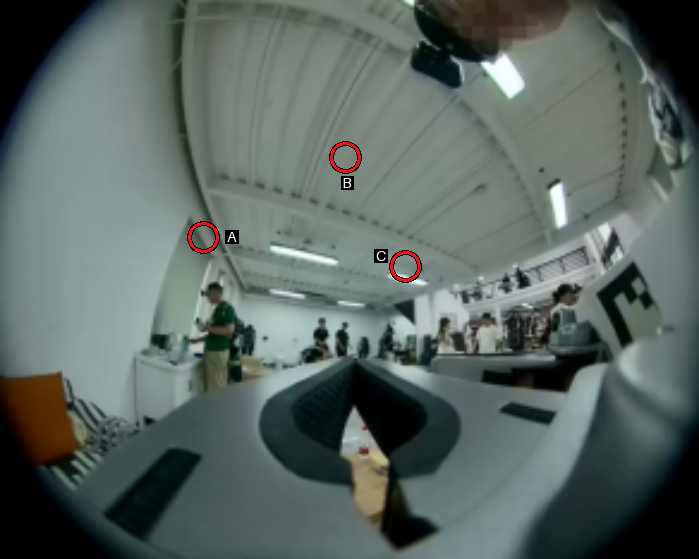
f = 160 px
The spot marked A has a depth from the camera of 2.12 m.
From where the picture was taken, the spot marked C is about 3.84 m away.
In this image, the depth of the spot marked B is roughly 1.47 m.
